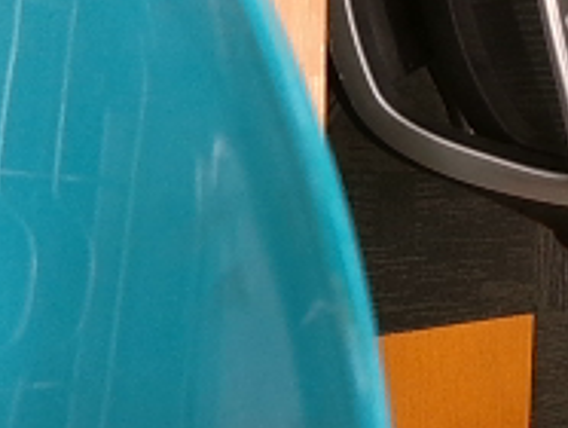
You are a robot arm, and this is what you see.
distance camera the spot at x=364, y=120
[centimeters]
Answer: About 95.8 cm.
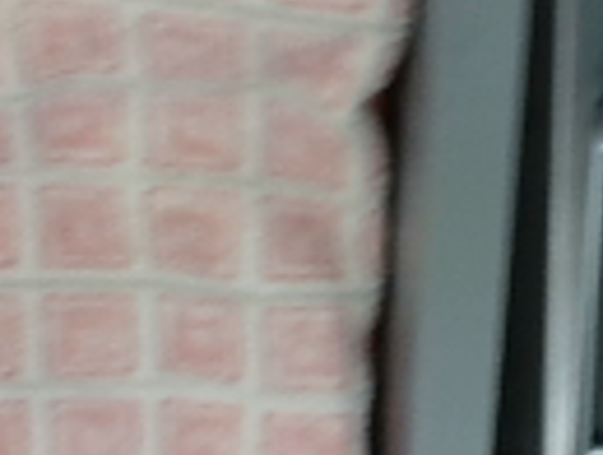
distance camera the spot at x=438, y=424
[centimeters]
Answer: About 27.0 cm.
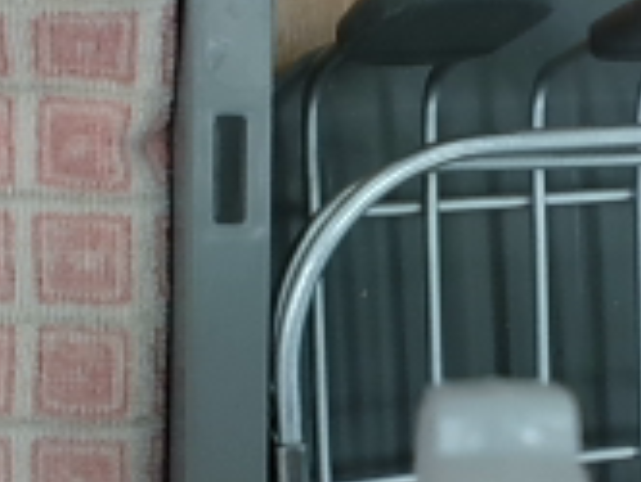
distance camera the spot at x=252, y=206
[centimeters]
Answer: About 22.5 cm.
